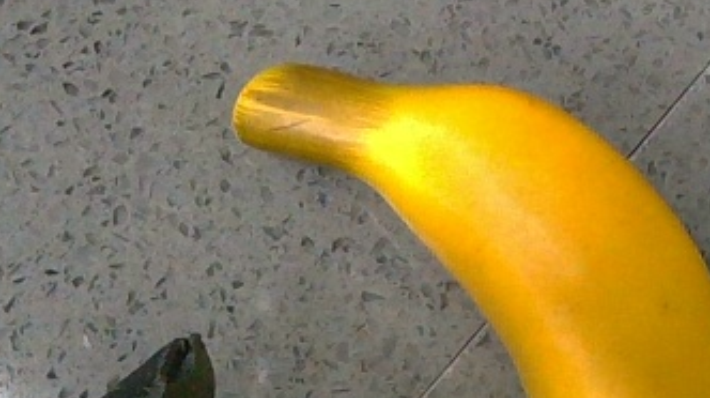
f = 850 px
Operator: What forward distance along the gripper's pointing direction separates the fingertips from the banana at <595, 289> in cm? Answer in JSON.
Robot: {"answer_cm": 3.0}
Operator: how much to nudge the hand left or right for the banana at <595, 289>
(Unit: cm) Answer in JSON. Positive means right.
Robot: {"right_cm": 1.3}
